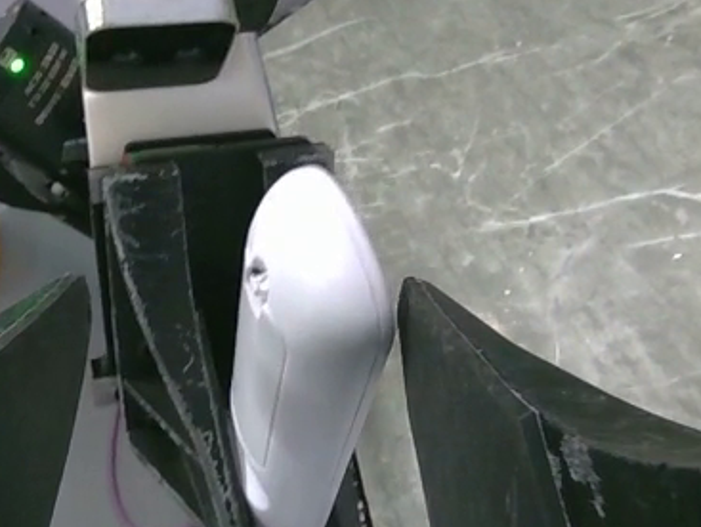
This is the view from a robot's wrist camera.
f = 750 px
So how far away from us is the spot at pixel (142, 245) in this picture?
Maybe 20.9 centimeters.
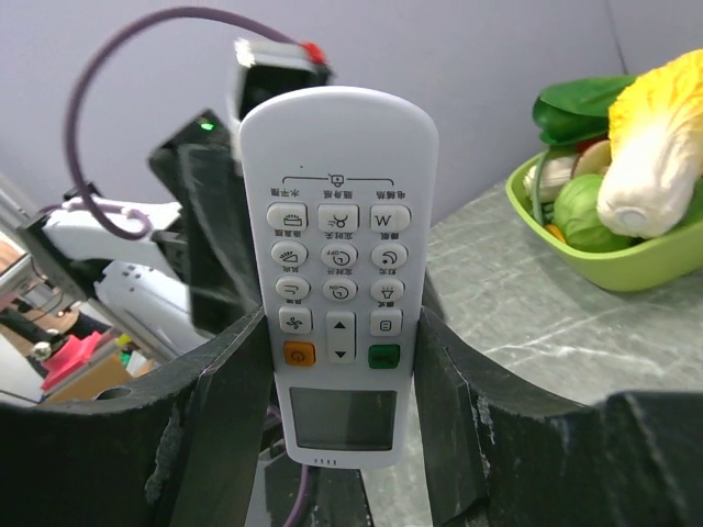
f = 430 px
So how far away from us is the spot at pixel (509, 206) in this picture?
Maybe 72.1 centimeters.
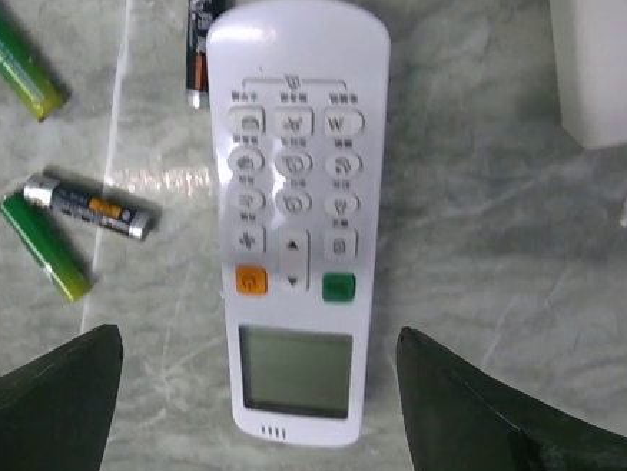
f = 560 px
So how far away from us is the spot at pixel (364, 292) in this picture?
Maybe 16.7 centimeters.
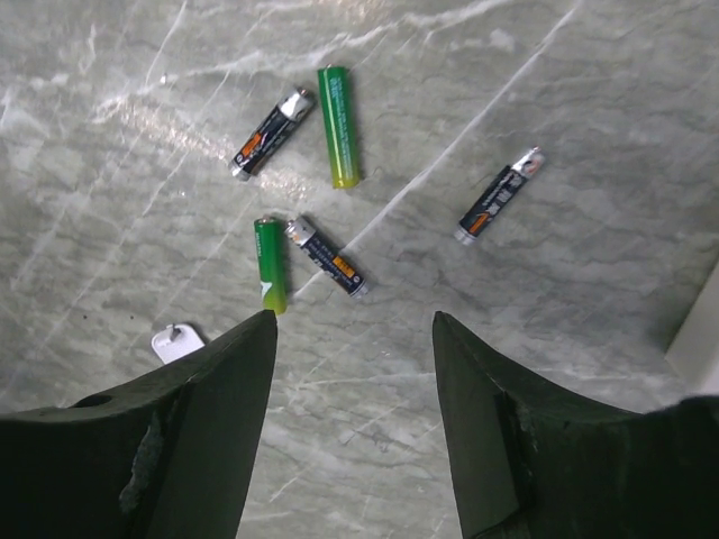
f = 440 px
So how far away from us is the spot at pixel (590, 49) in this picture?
Maybe 14.6 centimeters.
